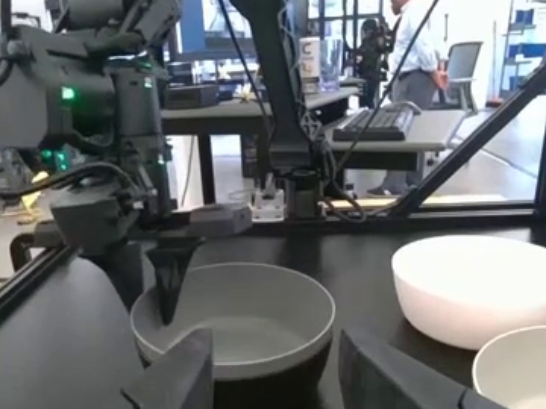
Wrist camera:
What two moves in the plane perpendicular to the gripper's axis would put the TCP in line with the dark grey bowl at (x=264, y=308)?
right: 18 millimetres, down: 133 millimetres
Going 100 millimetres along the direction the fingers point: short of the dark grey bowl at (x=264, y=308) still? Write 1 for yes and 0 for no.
1
